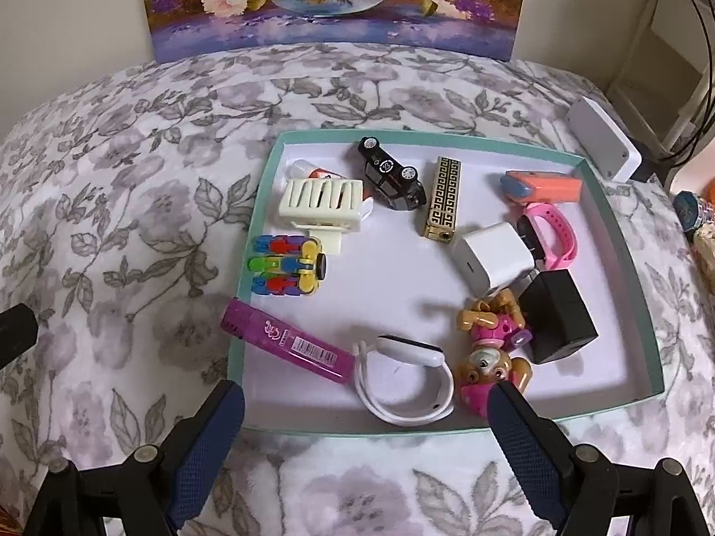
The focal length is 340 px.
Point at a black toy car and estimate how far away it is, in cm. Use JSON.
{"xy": [392, 173], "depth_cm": 23.3}
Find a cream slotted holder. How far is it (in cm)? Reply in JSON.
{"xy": [320, 201], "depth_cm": 20.0}
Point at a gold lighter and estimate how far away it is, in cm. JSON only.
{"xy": [443, 195], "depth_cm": 24.3}
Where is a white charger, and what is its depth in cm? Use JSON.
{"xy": [491, 255], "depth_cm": 20.6}
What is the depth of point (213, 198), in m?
0.261
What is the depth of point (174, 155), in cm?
28.8
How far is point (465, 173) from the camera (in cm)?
27.4
